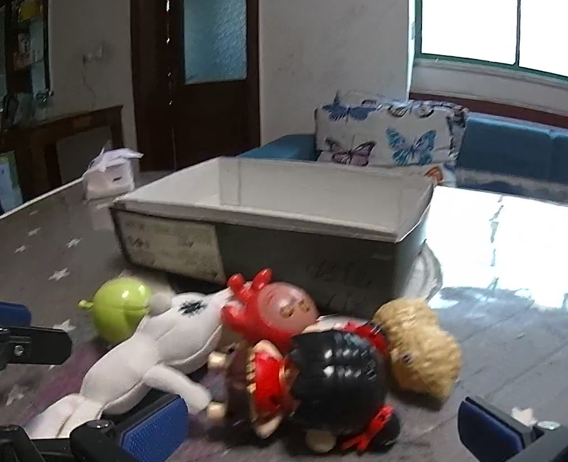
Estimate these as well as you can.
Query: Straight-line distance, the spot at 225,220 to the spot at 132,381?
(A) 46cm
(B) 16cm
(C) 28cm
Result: B
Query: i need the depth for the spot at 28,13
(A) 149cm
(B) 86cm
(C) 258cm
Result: C
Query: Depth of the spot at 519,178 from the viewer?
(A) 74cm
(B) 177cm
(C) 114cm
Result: B
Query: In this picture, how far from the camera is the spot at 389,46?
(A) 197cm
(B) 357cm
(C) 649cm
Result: A
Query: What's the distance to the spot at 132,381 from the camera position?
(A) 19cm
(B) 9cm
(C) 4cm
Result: A
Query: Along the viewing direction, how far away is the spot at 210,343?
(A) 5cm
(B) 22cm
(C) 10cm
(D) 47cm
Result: B
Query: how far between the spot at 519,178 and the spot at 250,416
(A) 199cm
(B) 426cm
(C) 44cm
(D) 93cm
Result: A
